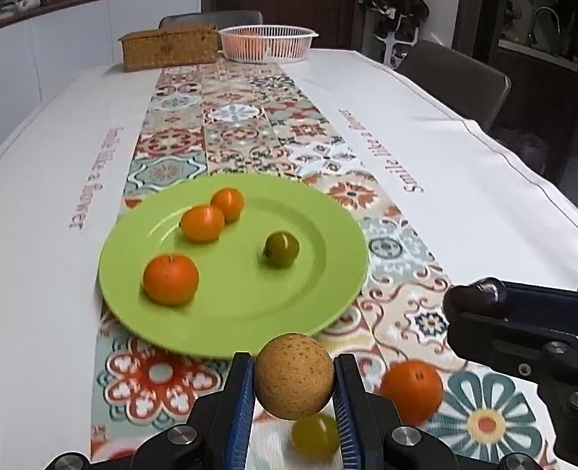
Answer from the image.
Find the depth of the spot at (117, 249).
about 0.297 m
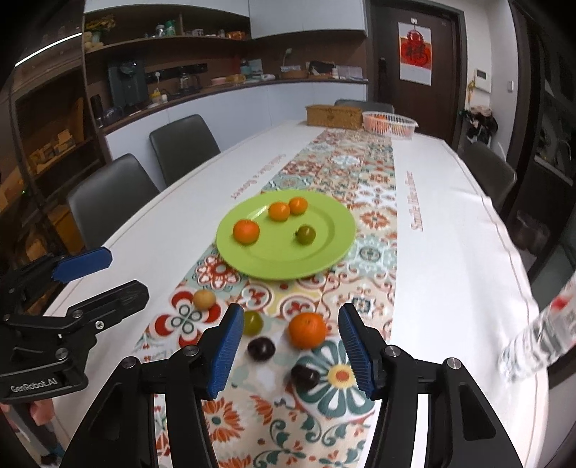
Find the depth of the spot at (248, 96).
about 1.453 m
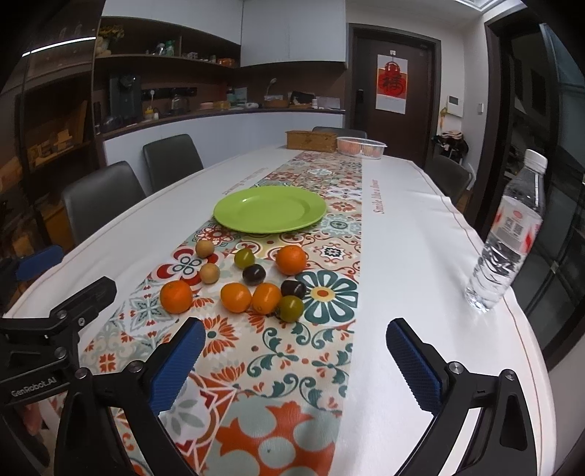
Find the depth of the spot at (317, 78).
about 1.768 m
